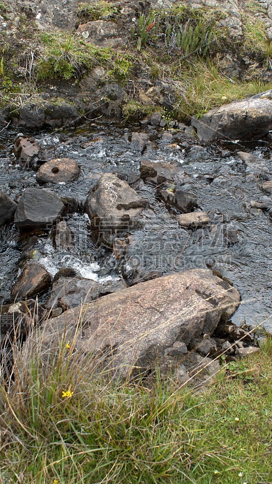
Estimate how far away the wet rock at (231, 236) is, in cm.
547.9
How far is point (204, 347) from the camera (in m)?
3.682
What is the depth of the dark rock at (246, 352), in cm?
366.4
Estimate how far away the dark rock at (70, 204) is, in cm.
602.0
